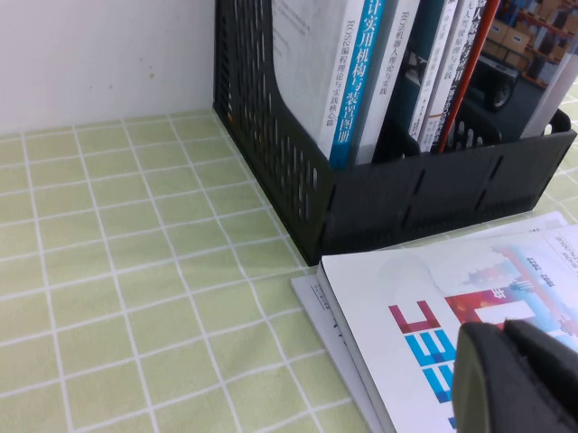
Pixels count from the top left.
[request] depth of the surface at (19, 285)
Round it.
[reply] The camera is separated from the surface at (19, 285) by 42 centimeters.
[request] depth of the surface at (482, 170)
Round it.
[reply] The camera is separated from the surface at (482, 170) by 47 centimeters.
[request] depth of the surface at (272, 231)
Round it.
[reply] The camera is separated from the surface at (272, 231) by 50 centimeters.
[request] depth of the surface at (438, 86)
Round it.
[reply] The camera is separated from the surface at (438, 86) by 43 centimeters.
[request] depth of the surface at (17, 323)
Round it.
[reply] The camera is separated from the surface at (17, 323) by 40 centimeters.
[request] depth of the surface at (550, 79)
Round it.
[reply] The camera is separated from the surface at (550, 79) by 47 centimeters.
